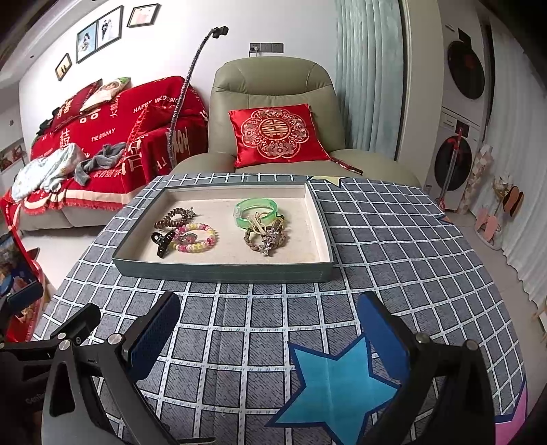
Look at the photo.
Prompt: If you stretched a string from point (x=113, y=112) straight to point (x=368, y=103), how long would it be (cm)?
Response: 181.8 cm

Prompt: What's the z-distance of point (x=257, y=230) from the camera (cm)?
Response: 30.1 cm

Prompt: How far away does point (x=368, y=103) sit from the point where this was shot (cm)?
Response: 87.7 cm

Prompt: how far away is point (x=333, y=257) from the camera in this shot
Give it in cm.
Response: 28.1 cm

